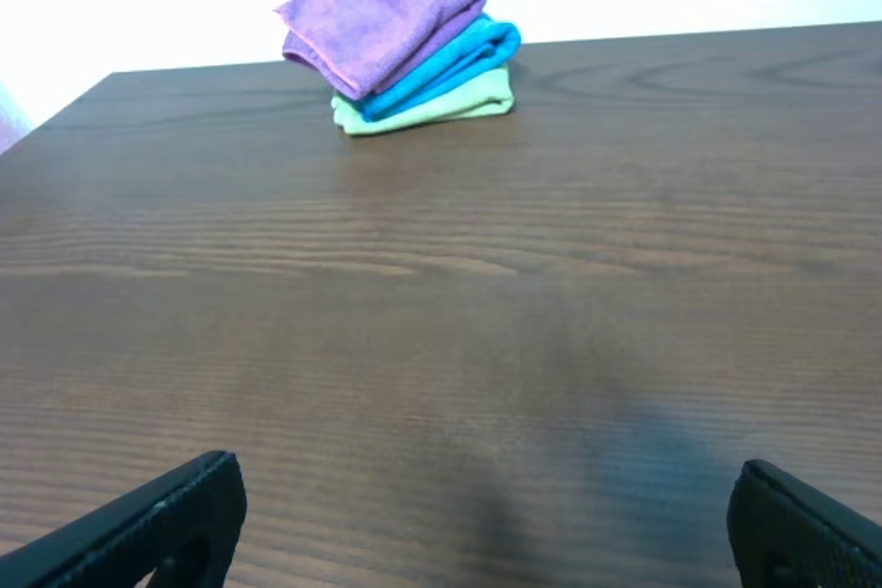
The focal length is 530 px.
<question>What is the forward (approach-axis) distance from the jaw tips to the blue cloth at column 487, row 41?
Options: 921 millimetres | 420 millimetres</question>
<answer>420 millimetres</answer>
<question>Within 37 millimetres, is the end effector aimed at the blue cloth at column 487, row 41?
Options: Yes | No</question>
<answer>No</answer>
